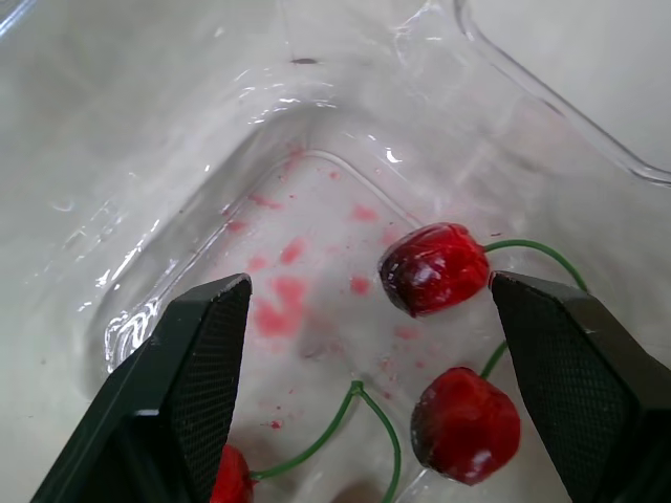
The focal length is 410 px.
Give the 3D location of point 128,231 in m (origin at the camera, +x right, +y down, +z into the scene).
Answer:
(-0.065, -0.006, 0.126)

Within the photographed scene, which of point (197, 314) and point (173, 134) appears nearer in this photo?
point (197, 314)

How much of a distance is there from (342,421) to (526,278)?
0.067 meters

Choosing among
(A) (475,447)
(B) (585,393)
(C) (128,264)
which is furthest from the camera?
(C) (128,264)

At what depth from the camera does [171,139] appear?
0.425ft

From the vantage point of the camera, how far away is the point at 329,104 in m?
0.135

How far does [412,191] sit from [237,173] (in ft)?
0.184

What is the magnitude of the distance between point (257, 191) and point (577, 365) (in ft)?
0.329

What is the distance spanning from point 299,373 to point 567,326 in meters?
0.078

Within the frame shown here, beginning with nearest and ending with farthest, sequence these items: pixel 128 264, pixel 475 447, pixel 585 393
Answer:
pixel 585 393 < pixel 475 447 < pixel 128 264

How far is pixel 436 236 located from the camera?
112mm

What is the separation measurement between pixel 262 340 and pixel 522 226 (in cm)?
8.8

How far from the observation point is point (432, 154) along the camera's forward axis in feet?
0.441

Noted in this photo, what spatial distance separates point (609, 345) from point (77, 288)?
13.5 centimetres

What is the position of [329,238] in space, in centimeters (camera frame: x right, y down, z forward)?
(-0.3, -0.4, 13.2)

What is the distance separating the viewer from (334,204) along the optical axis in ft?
0.436

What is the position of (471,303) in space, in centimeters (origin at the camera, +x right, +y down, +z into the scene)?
(4.0, 1.6, 12.5)

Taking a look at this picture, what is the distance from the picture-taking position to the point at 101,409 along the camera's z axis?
59 millimetres

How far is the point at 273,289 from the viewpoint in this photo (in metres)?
0.129

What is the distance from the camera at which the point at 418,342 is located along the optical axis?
0.409 feet

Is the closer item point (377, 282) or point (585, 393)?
point (585, 393)

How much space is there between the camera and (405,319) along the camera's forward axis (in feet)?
0.415

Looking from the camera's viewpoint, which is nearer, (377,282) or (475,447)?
(475,447)
